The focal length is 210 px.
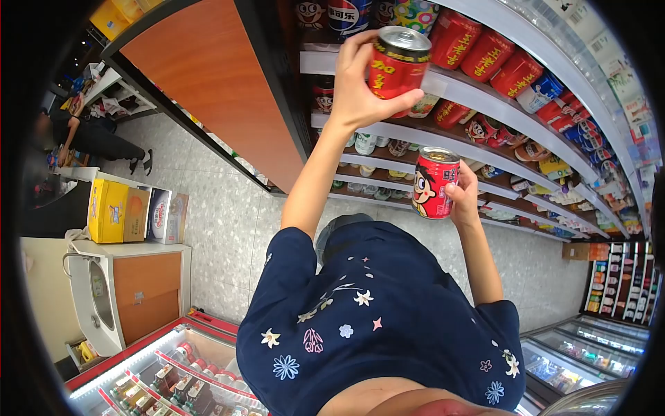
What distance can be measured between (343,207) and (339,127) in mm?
1212

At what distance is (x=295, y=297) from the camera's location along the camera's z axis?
0.787 ft

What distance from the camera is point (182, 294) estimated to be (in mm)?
1313

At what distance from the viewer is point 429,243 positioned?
4.872 feet

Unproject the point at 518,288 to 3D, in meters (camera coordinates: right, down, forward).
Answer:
(1.845, 0.700, 1.604)

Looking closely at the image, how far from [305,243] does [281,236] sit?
43mm

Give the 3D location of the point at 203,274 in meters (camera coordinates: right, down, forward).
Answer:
(-1.172, 0.431, 1.440)

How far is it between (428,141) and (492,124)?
202mm

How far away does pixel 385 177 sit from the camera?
3.154 ft

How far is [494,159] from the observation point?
1.719 ft

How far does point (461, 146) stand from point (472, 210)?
351mm

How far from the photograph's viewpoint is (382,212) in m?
1.496

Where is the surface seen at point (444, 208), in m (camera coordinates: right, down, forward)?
(0.139, -0.020, 0.273)

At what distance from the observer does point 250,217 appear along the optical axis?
1.480m

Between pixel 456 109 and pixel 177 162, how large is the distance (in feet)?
7.232

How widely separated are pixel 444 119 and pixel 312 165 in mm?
347

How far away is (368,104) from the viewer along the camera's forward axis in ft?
0.702

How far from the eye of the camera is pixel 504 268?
61.66 inches
